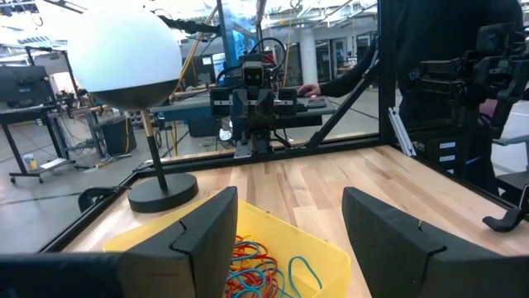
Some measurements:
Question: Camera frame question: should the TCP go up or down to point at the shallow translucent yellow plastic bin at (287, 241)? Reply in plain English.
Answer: Go down.

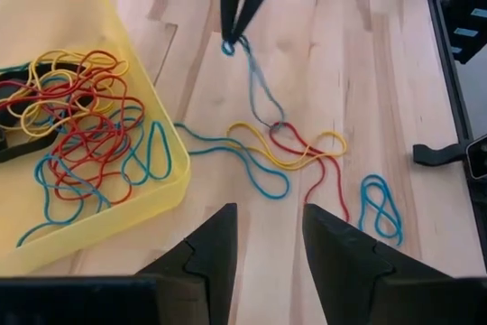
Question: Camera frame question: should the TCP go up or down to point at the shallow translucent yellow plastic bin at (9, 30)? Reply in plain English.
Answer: Go up.

